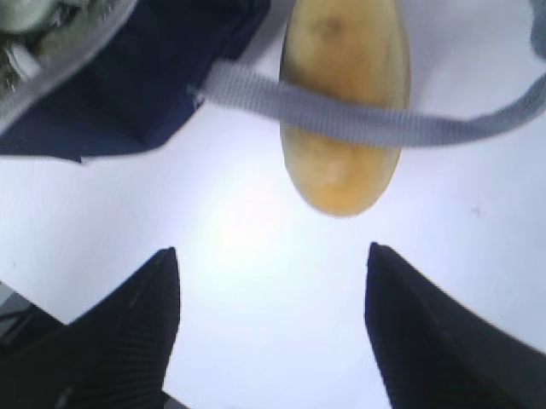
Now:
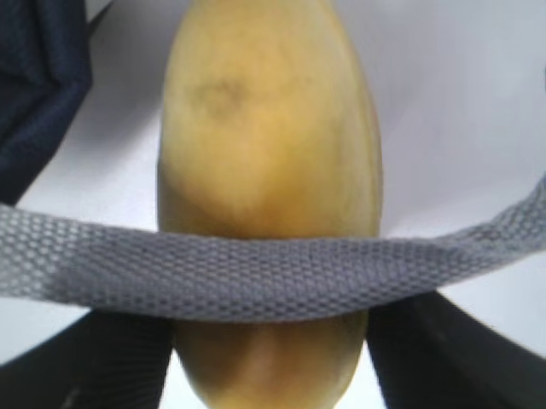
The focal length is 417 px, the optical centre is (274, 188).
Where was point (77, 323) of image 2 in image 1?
on the gripper
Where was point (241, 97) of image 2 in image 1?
[347, 14]
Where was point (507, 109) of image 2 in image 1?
[503, 40]
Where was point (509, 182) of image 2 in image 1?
[503, 91]
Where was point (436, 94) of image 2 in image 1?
[456, 30]
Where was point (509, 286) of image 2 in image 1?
[501, 164]
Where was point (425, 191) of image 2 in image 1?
[446, 97]
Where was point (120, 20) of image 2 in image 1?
out of view
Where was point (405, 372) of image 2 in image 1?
on the gripper
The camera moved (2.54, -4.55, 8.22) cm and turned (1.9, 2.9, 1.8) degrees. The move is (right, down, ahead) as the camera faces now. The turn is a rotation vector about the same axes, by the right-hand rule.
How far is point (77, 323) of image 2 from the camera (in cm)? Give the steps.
Same point in image 1: it moves with the camera, so can't triangulate
Depth by eye ≈ 8.1 cm
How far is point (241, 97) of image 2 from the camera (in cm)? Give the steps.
Same point in image 1: (347, 14)
Lens distortion: small
Corrected for the turn = (347, 14) rotated by (-1.9, -2.9, -1.8) degrees = (319, 29)
Shift in x = 319 - 241 = 78 px
Pixels from centre = 319 - 274 = 45 px
Depth = (focal length · move right - pixels from centre · move ahead) / shift = (417 · 2.54 - 45 · 8.22) / 78 = (1059.18 - 369.9) / 78 = 689.28 / 78 = 8.8 cm
